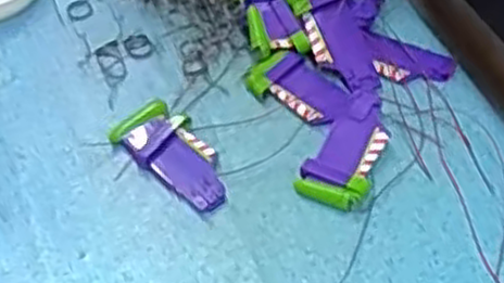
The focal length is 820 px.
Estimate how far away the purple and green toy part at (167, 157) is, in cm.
52.3
